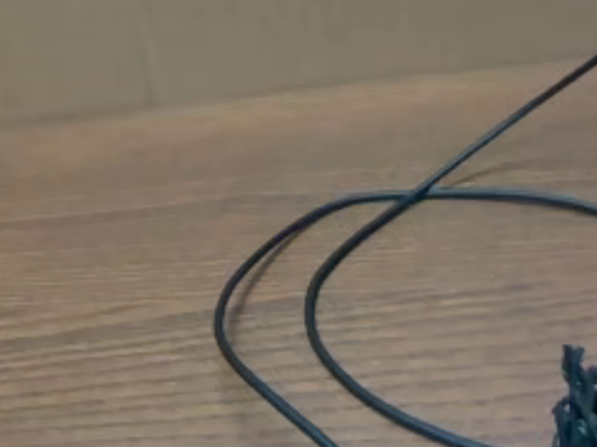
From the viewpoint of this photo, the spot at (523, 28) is 60.7cm away.
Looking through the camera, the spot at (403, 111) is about 57.6cm away.
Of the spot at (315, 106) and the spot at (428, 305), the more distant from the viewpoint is the spot at (315, 106).
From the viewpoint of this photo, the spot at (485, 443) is 33.3cm away.
